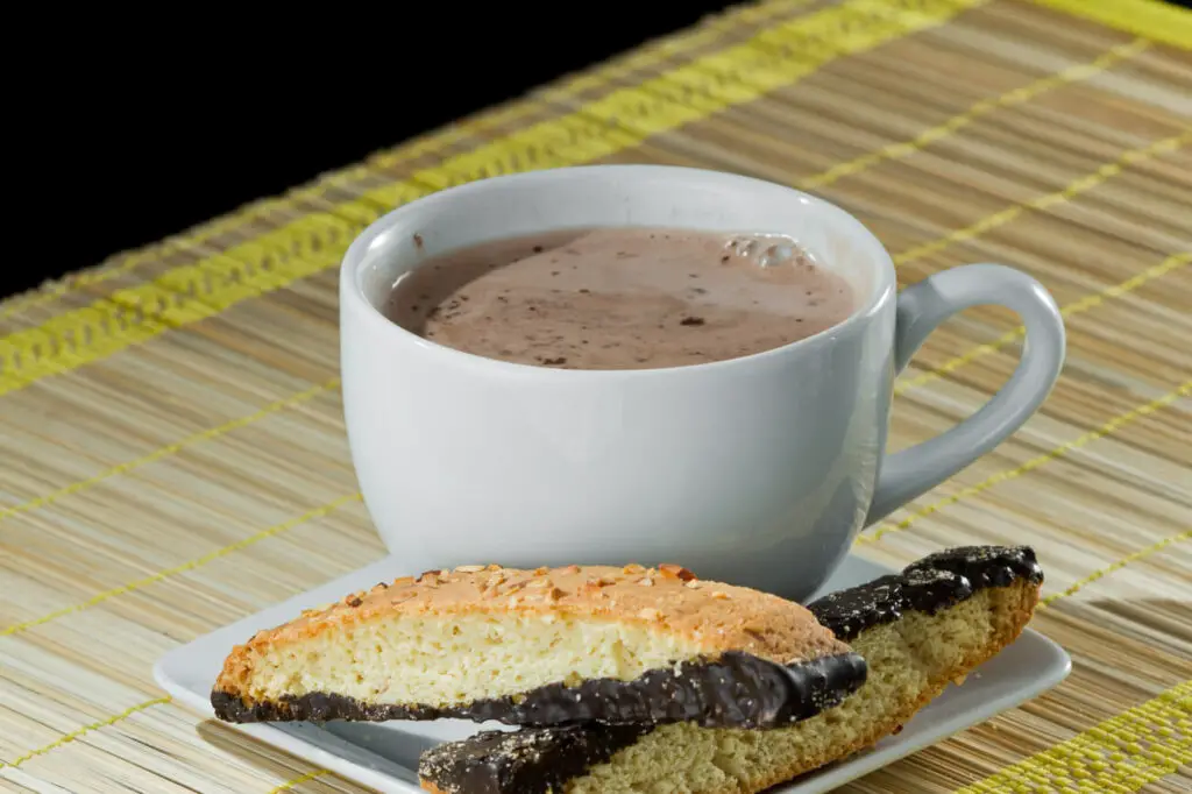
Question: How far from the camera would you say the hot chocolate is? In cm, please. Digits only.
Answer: 59.1

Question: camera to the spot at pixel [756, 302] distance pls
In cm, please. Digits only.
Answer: 59.0

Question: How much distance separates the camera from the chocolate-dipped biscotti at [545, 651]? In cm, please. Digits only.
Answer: 52.0

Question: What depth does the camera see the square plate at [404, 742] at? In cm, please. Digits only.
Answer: 55.1

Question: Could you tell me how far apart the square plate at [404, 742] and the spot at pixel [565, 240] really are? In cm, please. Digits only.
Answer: 11.5

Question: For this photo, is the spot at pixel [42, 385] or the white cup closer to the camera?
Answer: white cup

